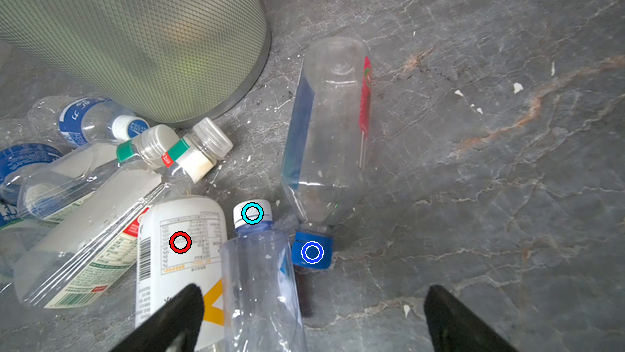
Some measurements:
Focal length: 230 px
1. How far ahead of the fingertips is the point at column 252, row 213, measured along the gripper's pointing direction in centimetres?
9.1 centimetres ahead.
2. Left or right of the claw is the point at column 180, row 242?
I'd say left.
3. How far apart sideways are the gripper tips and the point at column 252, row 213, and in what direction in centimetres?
Roughly 4.9 centimetres to the left.
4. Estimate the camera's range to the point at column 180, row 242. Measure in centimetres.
17.2 centimetres, roughly.
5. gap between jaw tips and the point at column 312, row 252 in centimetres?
It measures 7.1 centimetres.
